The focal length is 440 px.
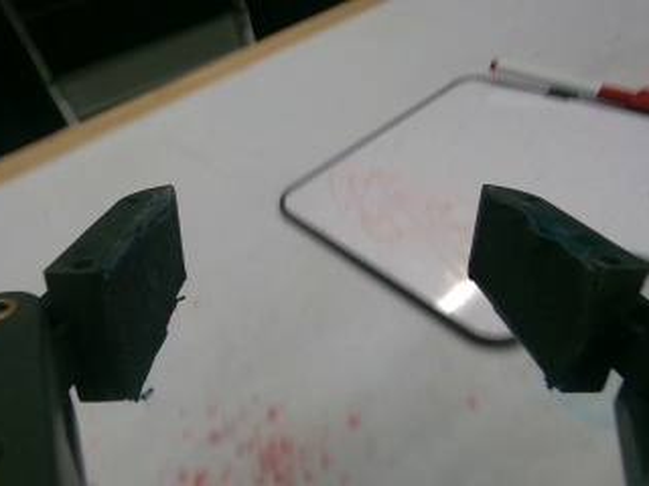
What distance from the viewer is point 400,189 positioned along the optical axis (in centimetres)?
26.3

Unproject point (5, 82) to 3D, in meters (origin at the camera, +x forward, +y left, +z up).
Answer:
(1.322, 1.000, 0.505)

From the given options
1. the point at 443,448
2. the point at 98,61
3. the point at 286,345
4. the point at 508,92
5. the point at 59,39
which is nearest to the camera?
the point at 443,448

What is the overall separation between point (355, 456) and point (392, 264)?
0.306ft

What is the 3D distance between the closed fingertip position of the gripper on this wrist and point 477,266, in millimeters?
40

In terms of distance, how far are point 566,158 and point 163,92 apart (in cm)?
39.3

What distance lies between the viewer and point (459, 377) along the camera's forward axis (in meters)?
0.176

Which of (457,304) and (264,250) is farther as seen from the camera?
(264,250)

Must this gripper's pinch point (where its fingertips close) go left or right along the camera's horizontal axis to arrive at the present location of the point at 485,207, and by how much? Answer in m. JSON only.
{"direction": "right", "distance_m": 0.039}

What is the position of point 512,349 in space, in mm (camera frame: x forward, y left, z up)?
(182, -76, -43)

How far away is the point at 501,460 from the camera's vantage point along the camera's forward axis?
0.153 metres

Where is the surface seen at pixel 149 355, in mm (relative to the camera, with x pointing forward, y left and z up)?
(86, 35, -22)

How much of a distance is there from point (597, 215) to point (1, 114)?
168.1cm

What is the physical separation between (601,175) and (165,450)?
0.841ft

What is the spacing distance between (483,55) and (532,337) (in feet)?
1.181

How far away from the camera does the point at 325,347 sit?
0.194 m

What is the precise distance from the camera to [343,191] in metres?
0.268

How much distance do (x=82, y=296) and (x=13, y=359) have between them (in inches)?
0.58

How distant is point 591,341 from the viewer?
80 millimetres

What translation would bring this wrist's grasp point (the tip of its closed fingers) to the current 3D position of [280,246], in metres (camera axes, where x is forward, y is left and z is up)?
(0.137, 0.024, -0.006)

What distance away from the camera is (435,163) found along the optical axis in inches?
10.89

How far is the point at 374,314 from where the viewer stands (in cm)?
20.3

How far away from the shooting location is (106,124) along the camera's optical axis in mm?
406

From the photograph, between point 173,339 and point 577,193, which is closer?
point 173,339

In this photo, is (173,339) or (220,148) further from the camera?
(220,148)

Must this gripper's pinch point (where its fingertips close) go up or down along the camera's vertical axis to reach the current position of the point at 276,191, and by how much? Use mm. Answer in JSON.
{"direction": "up", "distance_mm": 29}

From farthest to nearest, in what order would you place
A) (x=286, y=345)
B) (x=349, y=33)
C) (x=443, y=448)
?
(x=349, y=33), (x=286, y=345), (x=443, y=448)
